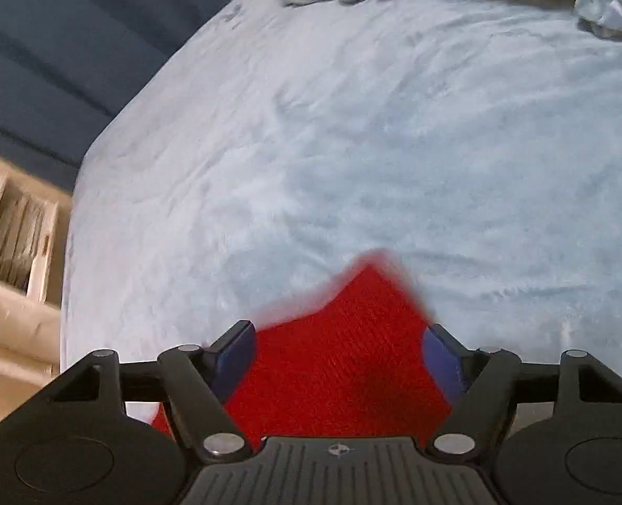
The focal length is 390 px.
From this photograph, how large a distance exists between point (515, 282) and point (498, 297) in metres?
0.018

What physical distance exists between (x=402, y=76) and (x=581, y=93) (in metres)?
0.218

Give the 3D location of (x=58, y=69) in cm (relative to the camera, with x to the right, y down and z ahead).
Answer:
(-76.6, -53.1, 90.0)

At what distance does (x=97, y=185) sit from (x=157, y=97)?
28.6 centimetres

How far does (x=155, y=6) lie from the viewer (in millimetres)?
908

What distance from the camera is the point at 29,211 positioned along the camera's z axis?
1.077m

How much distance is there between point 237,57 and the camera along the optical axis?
0.740 meters

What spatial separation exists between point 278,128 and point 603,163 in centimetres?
41.7

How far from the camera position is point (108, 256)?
72.6 centimetres

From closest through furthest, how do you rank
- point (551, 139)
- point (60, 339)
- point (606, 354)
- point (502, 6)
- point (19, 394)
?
1. point (606, 354)
2. point (551, 139)
3. point (502, 6)
4. point (60, 339)
5. point (19, 394)

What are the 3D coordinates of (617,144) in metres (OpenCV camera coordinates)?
(0.260, -0.092, 0.251)

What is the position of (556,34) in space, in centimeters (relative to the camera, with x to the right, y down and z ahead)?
(26.7, -24.1, 32.1)

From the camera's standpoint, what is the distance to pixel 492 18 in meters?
0.384

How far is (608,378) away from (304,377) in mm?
292

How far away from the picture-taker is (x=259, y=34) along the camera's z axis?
0.734 m

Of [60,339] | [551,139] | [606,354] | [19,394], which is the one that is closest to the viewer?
[606,354]

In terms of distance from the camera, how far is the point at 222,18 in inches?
35.65

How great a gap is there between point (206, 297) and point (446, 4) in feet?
1.683

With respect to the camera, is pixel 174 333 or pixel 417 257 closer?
pixel 417 257

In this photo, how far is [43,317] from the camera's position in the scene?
93.0cm

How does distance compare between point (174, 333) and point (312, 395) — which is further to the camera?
point (174, 333)

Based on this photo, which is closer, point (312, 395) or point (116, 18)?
point (312, 395)

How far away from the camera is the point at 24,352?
89.8 centimetres
